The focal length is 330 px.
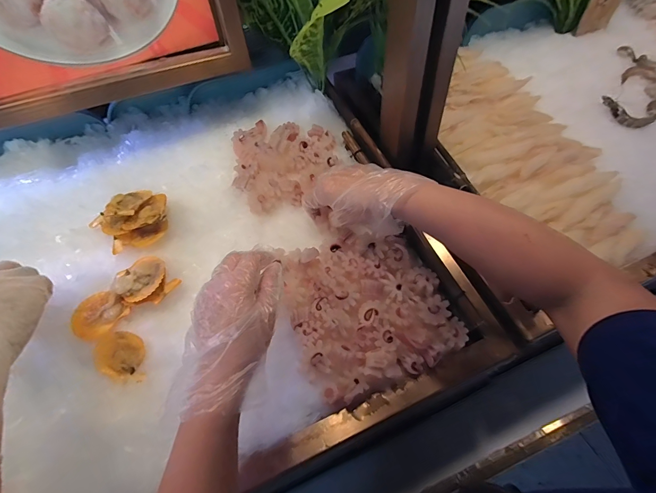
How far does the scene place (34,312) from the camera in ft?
1.11

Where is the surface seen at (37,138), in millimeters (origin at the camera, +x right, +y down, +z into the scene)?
(-462, -171, 524)

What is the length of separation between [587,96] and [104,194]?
86.8 centimetres

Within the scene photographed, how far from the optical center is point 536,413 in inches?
19.88

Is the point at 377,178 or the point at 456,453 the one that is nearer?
the point at 377,178

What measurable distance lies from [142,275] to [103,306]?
0.203 ft

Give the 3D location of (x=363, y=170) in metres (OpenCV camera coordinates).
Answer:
(0.042, -0.091, 0.392)

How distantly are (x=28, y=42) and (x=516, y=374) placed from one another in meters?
0.80

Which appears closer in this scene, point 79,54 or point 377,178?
point 377,178

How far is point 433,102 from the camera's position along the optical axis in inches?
16.84

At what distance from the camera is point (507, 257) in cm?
31.7

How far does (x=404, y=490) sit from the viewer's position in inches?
19.97

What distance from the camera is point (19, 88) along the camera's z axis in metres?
0.40

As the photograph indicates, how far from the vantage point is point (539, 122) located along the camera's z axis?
56.6 centimetres

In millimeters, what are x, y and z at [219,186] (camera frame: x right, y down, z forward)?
(-163, -91, 495)

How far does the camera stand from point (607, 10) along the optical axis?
0.70 meters

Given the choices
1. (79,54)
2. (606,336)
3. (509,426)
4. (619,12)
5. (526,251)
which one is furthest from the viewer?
(619,12)

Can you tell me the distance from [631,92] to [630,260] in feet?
1.20

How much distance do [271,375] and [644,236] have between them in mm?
590

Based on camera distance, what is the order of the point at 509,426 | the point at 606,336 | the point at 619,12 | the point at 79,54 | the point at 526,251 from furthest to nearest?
the point at 619,12 → the point at 509,426 → the point at 79,54 → the point at 526,251 → the point at 606,336

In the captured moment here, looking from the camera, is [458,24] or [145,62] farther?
[145,62]

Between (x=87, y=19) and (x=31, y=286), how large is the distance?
32.1cm

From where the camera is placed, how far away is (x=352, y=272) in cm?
43.3
